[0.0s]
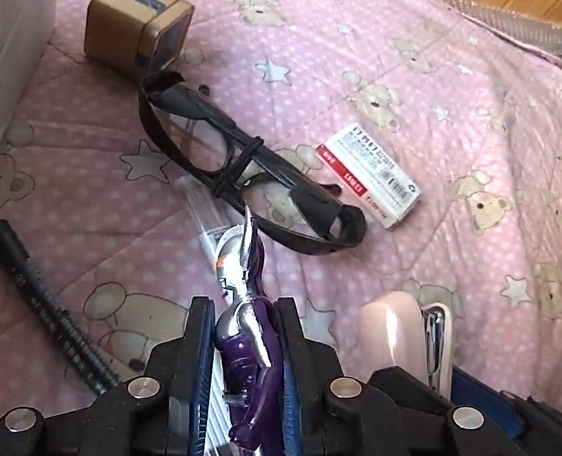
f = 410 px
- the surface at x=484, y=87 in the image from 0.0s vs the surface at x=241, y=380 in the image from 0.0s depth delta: 12.9 in
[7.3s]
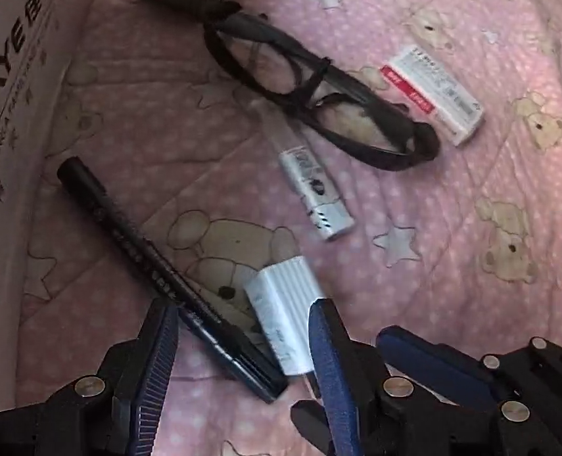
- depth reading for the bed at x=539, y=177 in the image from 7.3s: 10.2 in
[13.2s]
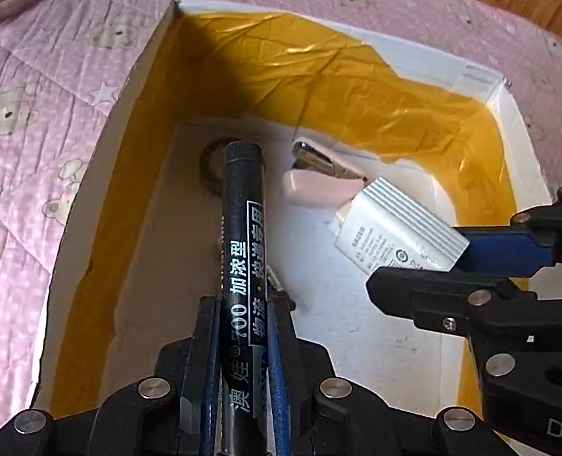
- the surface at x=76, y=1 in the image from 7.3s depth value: 6.7 in
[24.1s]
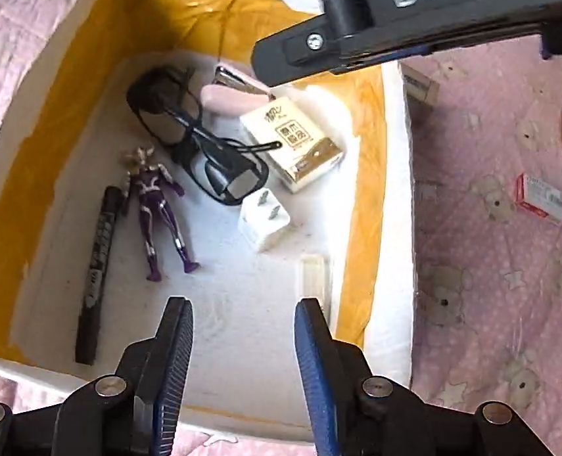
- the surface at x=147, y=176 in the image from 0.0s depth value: 8.0 in
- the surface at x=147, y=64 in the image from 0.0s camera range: 8.6 in
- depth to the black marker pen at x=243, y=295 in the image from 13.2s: 4.8 in
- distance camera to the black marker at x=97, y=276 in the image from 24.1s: 10.4 in
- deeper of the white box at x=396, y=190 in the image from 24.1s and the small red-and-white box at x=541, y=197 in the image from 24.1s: The small red-and-white box
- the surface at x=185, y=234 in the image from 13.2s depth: 10.5 in
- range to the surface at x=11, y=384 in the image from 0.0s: 5.2 in
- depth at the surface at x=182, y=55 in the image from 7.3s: 8.2 in
